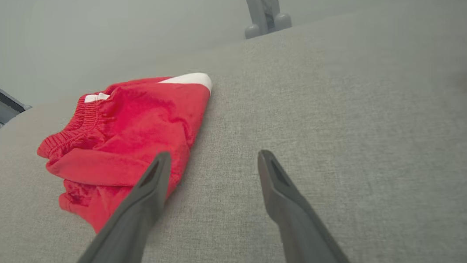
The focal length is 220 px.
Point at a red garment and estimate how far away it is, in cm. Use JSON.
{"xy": [137, 123], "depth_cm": 21.6}
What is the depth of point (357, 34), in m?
0.217
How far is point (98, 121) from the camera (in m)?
0.237
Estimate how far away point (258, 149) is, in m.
0.176
